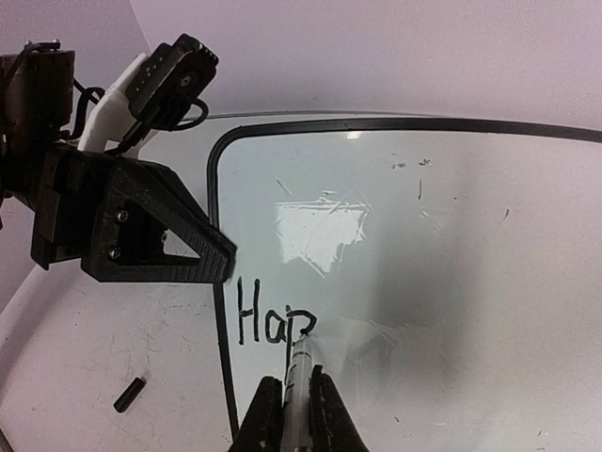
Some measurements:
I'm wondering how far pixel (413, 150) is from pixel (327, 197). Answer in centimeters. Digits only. 4.2
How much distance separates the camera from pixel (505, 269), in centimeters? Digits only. 12.2
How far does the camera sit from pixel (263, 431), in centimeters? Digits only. 6.2
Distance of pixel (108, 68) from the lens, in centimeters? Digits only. 57.7
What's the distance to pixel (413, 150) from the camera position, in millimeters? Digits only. 125
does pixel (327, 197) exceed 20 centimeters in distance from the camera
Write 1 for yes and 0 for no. 0
